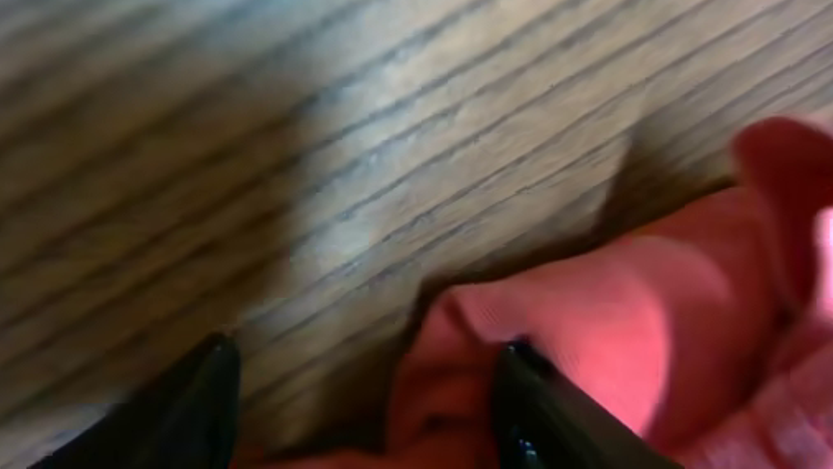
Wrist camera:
Input: From the wrist camera, does the cloth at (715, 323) show up left or right of the gripper? Reply in plain English.
Output: To center on the cloth, the arm must translate right.
Input: In gripper-forward terms, how far away is the cloth from the tips? Reply in plain English.
Output: Depth-wise, along the approach, the cloth lies in front of the fingers by 0.9 centimeters.
